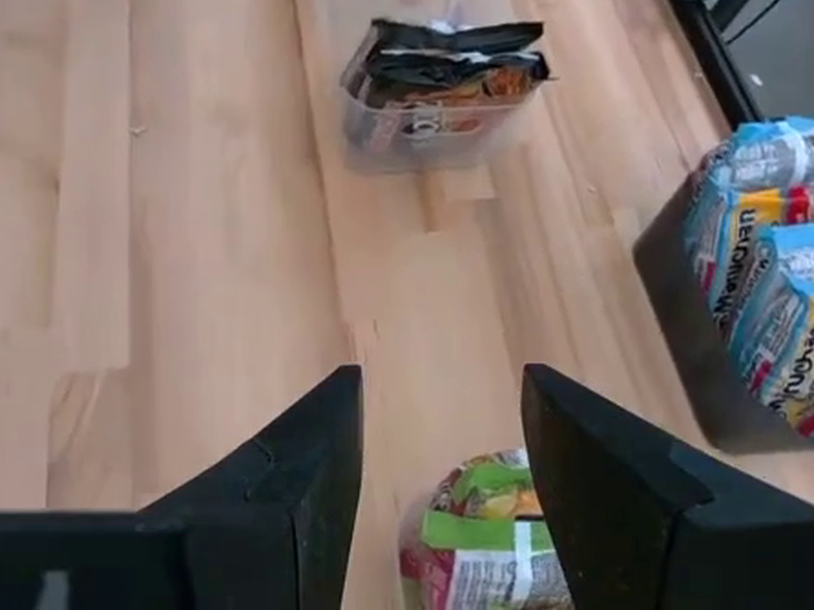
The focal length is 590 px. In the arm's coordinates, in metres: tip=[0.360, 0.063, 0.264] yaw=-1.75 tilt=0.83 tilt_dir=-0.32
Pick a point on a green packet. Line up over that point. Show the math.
Green packet: pixel (490, 537)
Going straight down, the gripper lands at: (342, 518)
Error right in the picture ≈ 0.055 m
Error up in the picture ≈ -0.016 m
Picture right, in the arm's axes = (cos(yaw), sin(yaw)) = (cos(-1.75), sin(-1.75)) = (-0.178, -0.984)
Picture up, in the arm's axes = (-sin(yaw), cos(yaw)) = (0.984, -0.178)
Move = error right × picture right + error up × picture up = 0.055 × (-0.178, -0.984) + (-0.016) × (0.984, -0.178) = (-0.026, -0.051) m
Target = tip + move = (0.360, 0.063) + (-0.026, -0.051) = (0.334, 0.012) m
Distance to move = √((-0.026)² + (-0.051)²) = 0.057 m
Lined up to begin with (within 0.02 m)? 0.057 ≥ 0.02, so no
